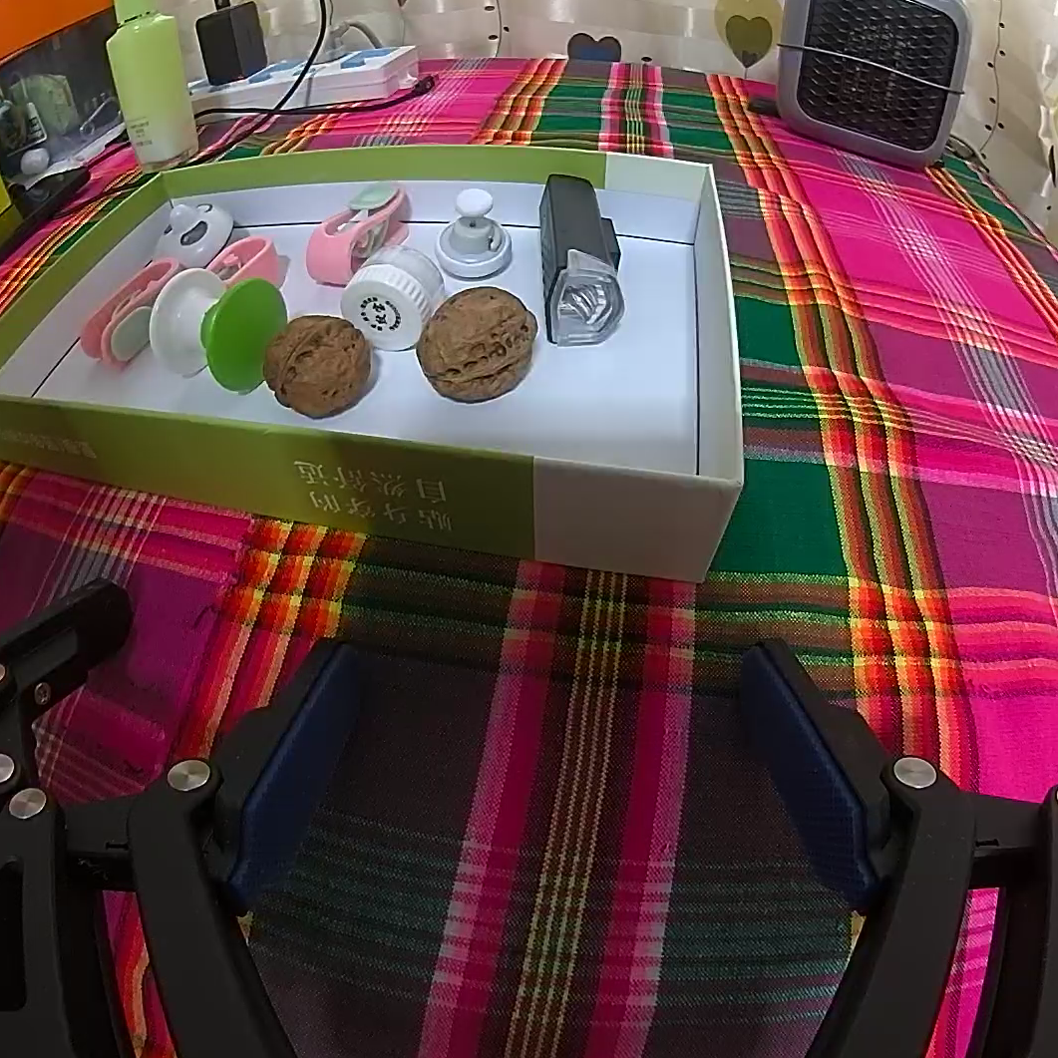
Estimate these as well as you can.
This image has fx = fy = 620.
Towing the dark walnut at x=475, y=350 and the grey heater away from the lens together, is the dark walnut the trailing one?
yes

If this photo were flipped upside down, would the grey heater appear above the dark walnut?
no

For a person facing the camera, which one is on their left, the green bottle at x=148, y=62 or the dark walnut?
the dark walnut

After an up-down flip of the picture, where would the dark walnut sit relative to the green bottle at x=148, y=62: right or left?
right

